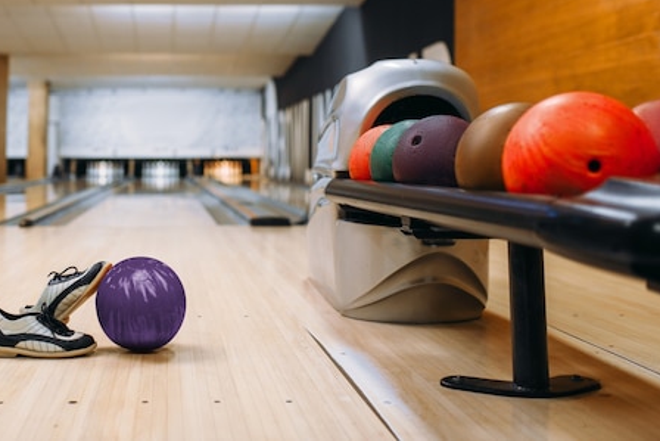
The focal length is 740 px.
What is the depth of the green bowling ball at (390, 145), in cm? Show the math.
Edges: (403, 120), (379, 181)
Actual size parallel to the image plane ≈ 16.9 cm
Apparent size = √((403 − 379)² + (181 − 120)²) = 66 px
Depth = focal length × actual size / apparent size = 740 × 16.9 / 66 = 189.5 cm
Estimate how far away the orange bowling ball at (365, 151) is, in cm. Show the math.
Edges: (380, 125), (359, 180)
Actual size parallel to the image plane ≈ 16.8 cm
Apparent size = √((380 − 359)² + (180 − 125)²) = 59 px
Depth = focal length × actual size / apparent size = 740 × 16.8 / 59 = 210.7 cm
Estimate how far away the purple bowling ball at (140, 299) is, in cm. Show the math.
Edges: (142, 256), (142, 353)
Actual size parallel to the image plane ≈ 22.6 cm
Apparent size = 353 − 256 = 97 px
Depth = focal length × actual size / apparent size = 740 × 22.6 / 97 = 172.4 cm
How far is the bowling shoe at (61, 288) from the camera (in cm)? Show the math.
Edges: (21, 312), (111, 264)
Actual size parallel to the image plane ≈ 23.6 cm
Apparent size = √((111 − 21)² + (312 − 264)²) = 102 px
Depth = focal length × actual size / apparent size = 740 × 23.6 / 102 = 171.2 cm
